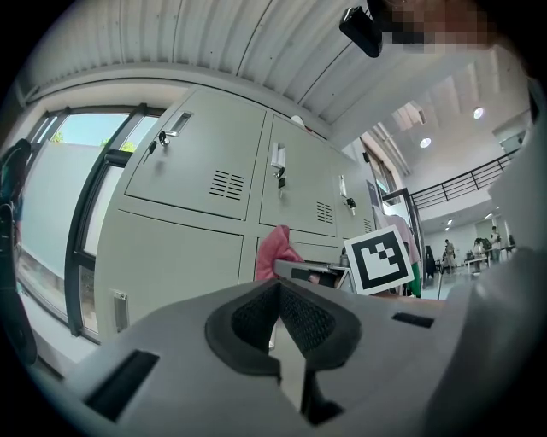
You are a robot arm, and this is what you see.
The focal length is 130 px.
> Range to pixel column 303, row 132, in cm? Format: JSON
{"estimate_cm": 45.8}
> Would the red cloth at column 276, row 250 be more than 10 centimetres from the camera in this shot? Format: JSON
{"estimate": true}
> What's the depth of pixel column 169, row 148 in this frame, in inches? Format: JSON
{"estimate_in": 8.8}
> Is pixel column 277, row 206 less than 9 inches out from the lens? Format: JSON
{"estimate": false}
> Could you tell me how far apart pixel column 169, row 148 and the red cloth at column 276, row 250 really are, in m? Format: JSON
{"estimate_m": 0.323}
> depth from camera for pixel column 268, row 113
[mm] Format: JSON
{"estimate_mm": 396}
